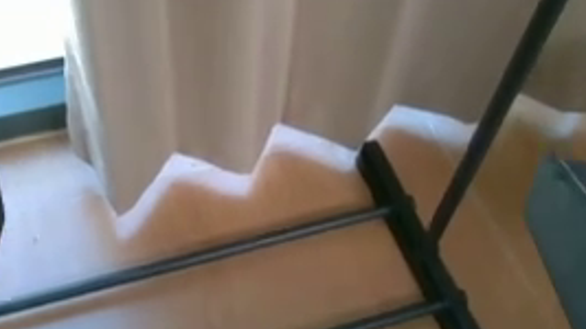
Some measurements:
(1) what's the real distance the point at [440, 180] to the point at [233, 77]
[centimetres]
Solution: 41.8 cm
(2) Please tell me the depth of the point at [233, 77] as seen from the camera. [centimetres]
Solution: 94.5 cm
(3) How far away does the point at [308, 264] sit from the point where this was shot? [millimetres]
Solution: 1065 mm
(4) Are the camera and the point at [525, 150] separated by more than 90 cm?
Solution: yes
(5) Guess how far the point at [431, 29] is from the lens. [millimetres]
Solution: 1080 mm
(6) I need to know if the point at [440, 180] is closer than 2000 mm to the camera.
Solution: yes
